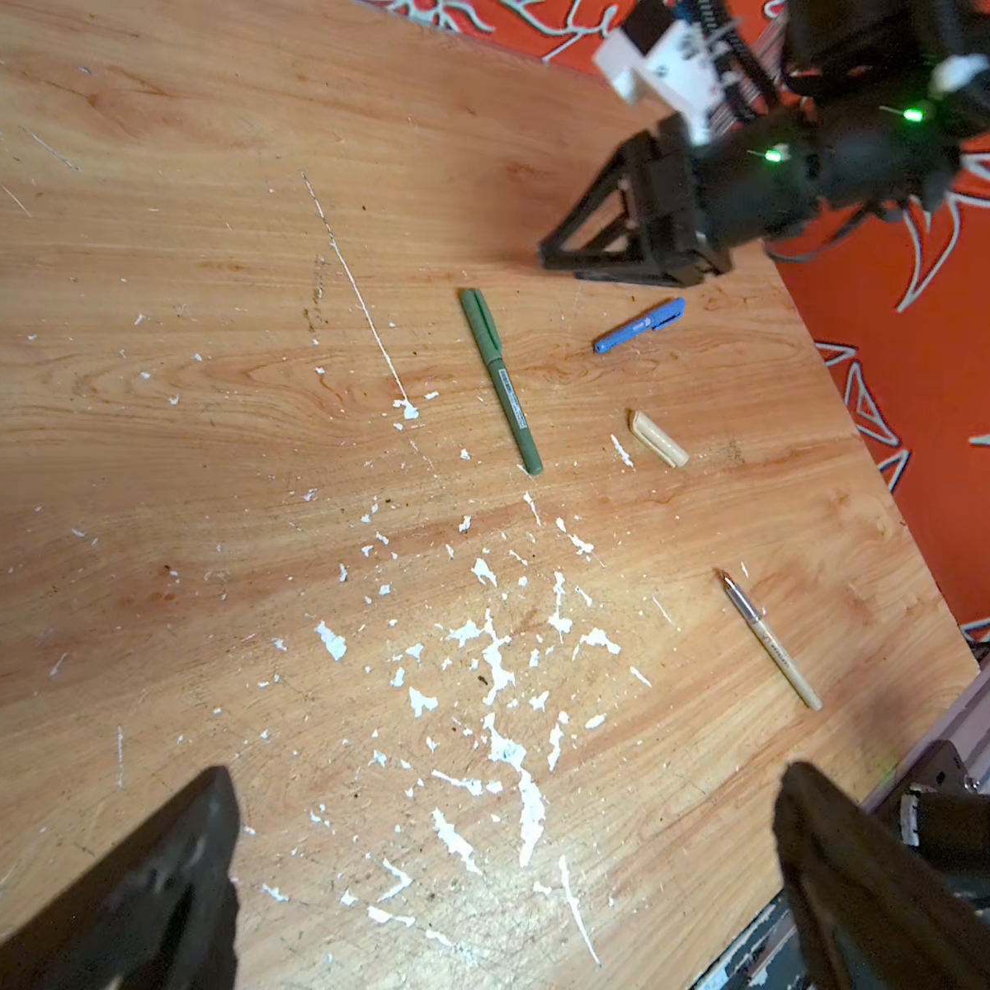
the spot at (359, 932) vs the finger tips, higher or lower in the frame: Lower.
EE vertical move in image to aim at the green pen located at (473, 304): Up.
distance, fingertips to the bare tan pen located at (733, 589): 0.385 metres.
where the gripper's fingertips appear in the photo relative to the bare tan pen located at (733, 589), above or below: Below.
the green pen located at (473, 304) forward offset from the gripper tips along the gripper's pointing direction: 0.353 metres.
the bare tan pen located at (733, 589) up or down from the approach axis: Down.
